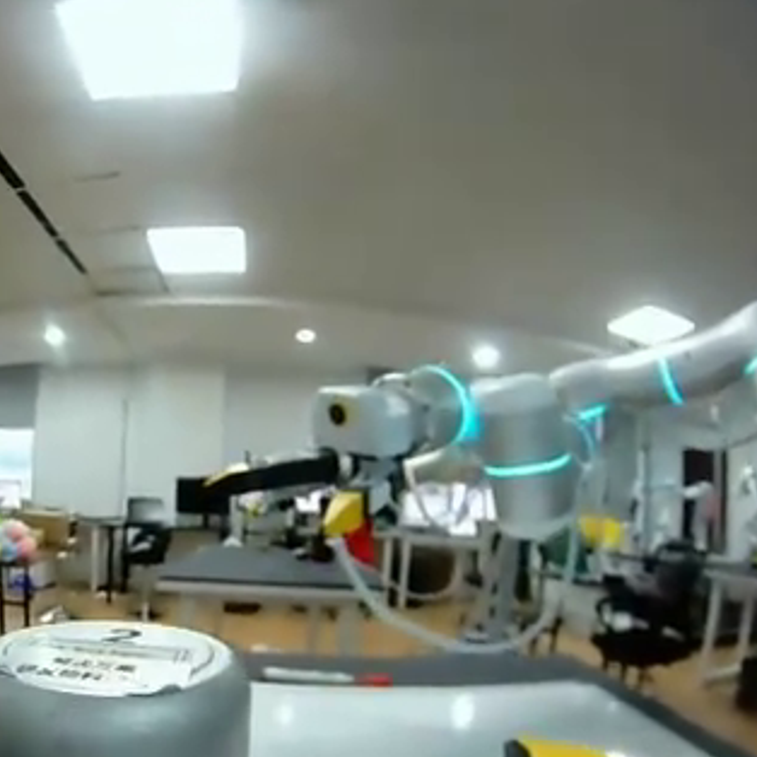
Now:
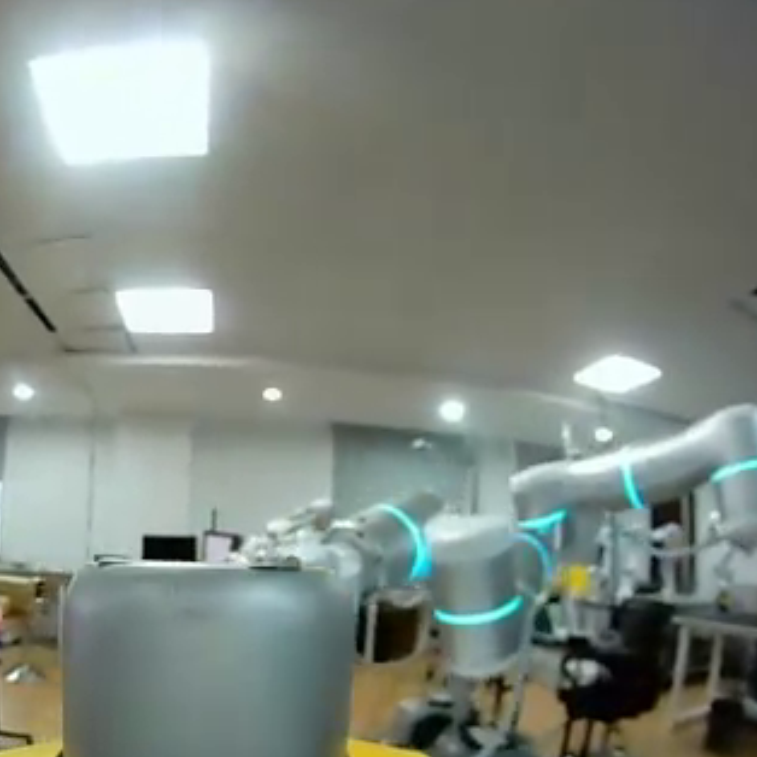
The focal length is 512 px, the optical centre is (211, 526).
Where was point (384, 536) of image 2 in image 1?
[432, 390]
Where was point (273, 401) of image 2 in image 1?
[306, 342]
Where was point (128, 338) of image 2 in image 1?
[161, 278]
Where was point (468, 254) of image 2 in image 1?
[499, 193]
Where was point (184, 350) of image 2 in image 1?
[216, 290]
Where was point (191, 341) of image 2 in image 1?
[223, 280]
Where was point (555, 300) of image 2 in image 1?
[587, 243]
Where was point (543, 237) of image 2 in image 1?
[573, 178]
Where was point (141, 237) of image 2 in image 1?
[171, 175]
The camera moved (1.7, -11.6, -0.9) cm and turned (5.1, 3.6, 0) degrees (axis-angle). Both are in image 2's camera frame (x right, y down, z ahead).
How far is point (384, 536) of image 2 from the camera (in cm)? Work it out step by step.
In image 1: (432, 390)
Lens distortion: too large to triangulate
Depth ≈ 55.1 cm
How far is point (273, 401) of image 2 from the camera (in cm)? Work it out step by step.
In image 1: (306, 342)
Lens distortion: too large to triangulate
Depth ≈ 466.8 cm
